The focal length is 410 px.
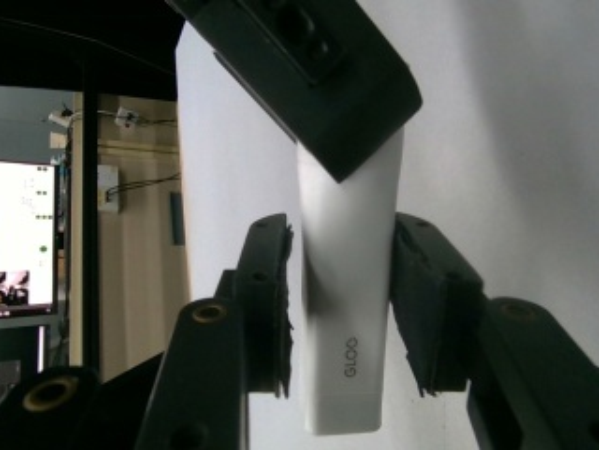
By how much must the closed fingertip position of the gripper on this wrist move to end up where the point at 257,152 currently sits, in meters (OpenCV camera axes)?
(-0.040, -0.061, 0.187)

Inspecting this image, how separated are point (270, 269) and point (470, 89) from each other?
0.339 ft

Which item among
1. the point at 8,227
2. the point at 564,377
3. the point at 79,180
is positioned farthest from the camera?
the point at 8,227

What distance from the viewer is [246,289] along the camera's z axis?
7.5cm

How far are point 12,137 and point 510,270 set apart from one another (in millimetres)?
2001

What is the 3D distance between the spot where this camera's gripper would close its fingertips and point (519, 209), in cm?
6.1

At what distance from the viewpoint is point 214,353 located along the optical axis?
0.06 metres

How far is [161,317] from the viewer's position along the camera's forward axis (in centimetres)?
140.6

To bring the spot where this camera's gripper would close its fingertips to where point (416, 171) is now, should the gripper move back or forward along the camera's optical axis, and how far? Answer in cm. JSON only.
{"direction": "forward", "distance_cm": 4.8}

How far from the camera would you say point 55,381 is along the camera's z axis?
6.1 centimetres

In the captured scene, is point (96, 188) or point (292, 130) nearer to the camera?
point (292, 130)

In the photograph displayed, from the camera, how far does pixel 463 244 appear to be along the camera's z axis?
0.467 ft

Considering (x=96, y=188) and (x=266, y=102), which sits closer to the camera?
(x=266, y=102)

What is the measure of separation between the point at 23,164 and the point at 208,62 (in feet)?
4.53

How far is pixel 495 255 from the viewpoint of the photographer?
13.1 centimetres

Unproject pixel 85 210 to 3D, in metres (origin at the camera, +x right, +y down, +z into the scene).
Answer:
(-0.663, -0.044, 1.245)

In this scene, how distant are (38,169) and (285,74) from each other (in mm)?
1712

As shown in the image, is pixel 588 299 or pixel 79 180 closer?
pixel 588 299

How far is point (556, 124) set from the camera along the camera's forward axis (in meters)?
0.11

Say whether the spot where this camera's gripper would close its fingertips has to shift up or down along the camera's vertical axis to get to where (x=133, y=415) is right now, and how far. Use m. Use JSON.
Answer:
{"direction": "down", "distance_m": 0.022}

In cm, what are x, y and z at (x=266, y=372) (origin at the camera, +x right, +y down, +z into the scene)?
(-0.6, 2.8, 7.6)

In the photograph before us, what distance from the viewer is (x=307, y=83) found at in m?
0.06

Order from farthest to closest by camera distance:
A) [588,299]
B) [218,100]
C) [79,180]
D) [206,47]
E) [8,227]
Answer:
[8,227] > [79,180] > [206,47] > [218,100] > [588,299]

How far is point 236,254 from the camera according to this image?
33.7cm

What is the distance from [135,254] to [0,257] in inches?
18.37

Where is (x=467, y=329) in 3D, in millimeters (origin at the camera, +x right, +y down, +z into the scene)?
(30, 19, 73)

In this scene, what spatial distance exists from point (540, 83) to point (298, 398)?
207 mm
